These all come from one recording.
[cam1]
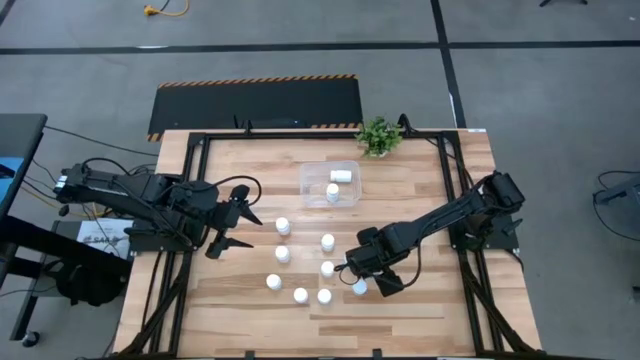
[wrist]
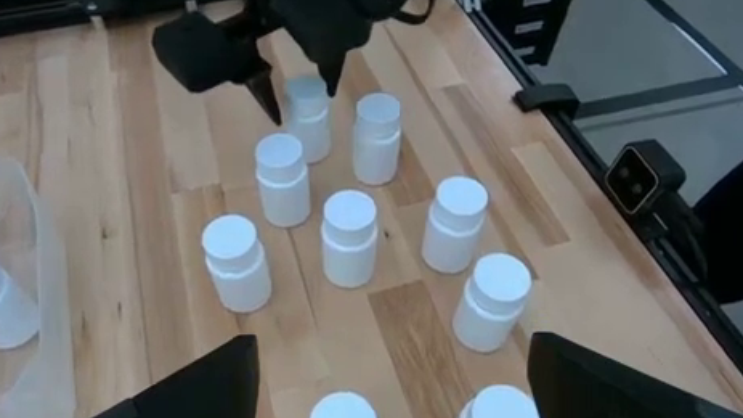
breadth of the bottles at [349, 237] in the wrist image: 3.8 cm
